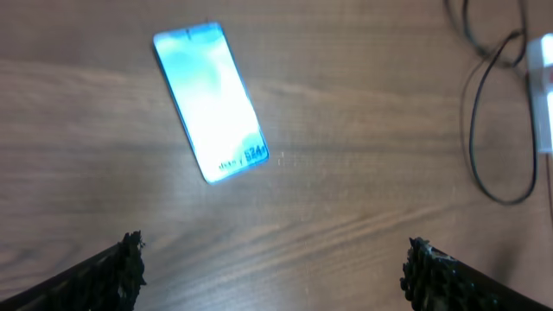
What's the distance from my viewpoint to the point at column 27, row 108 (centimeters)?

24.5cm, roughly.

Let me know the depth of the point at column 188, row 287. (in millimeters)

Around 285mm.

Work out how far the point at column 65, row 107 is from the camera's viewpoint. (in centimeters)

25.5cm.

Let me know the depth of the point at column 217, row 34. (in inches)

The depth is 11.7in.

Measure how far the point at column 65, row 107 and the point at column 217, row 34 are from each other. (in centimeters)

About 16.2cm, straight-line.

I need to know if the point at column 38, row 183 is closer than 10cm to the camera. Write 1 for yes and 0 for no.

0

